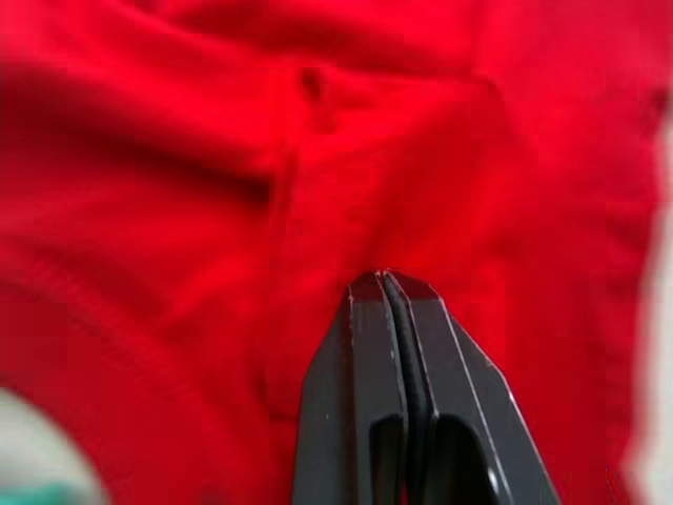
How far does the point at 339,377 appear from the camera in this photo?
0.205 ft

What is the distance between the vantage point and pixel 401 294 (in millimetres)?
76

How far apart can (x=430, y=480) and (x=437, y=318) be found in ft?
0.081

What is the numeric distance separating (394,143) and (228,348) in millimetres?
59

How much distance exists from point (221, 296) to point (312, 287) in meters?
0.020

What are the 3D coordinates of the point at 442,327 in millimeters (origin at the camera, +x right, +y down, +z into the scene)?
(17, 13, 69)

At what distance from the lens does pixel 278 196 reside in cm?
9.4

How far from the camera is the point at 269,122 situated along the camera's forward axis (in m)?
0.100

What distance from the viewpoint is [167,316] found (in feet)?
0.282

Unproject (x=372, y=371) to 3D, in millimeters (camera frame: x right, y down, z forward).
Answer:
(5, 17, 60)

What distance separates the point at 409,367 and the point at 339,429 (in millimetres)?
15

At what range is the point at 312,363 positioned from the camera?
0.216 ft

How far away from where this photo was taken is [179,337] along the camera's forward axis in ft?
0.280

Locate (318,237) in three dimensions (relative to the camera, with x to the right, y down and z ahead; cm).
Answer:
(-0.4, -0.3, 9.0)

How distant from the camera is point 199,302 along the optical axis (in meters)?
0.088

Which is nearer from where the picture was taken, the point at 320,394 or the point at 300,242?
the point at 320,394

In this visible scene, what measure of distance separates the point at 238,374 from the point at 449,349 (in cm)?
4.4

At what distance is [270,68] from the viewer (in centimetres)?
10.9

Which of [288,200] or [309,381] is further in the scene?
[288,200]

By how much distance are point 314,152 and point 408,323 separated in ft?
0.153

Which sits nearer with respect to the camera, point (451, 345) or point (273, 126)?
point (451, 345)
